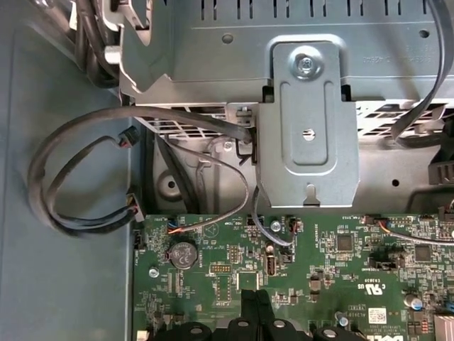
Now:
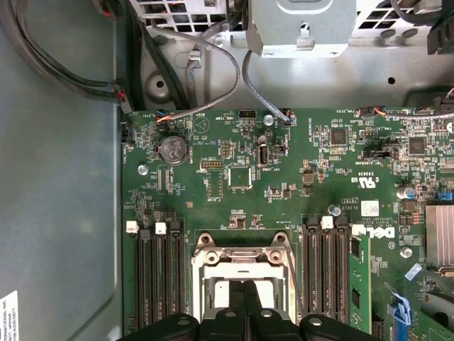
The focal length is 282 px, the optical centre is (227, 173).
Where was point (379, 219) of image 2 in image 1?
[387, 327]
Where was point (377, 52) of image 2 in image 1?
[381, 155]
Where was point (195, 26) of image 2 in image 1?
[205, 135]
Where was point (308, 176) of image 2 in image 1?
[314, 283]
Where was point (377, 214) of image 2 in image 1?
[384, 321]
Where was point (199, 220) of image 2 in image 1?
[208, 324]
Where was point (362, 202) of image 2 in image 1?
[370, 310]
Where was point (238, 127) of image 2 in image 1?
[246, 232]
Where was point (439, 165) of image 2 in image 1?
[446, 273]
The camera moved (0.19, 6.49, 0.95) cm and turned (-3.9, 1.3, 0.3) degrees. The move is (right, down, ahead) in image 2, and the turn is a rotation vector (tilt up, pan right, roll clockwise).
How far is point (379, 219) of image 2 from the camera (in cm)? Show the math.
In image 1: (387, 327)
Lens distortion: small
Corrected for the turn = (387, 327) rotated by (3.9, -1.3, -0.3) degrees = (374, 300)
Disparity in y = 300 − 219 = 81 px
Pixels from centre = 300 − 173 = 127 px
Depth = (focal length × move down − pixels from centre × move ahead) ÷ disparity = (282 × 6.49 − 127 × 0.95) ÷ 81 = (1830.18 − 120.65) ÷ 81 = 1709.53 ÷ 81 = 21.1 cm
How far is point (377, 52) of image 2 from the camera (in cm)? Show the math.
In image 1: (381, 155)
Lens distortion: small
Corrected for the turn = (381, 155) rotated by (3.9, -1.3, -0.3) degrees = (374, 135)
Disparity in y = 135 − 52 = 83 px
Pixels from centre = 135 − 173 = -38 px
Depth = (focal length × move down − pixels from centre × move ahead) ÷ disparity = (282 × 6.49 − (-38) × 0.95) ÷ 83 = (1830.18 − (-36.1)) ÷ 83 = 1866.28 ÷ 83 = 22.5 cm
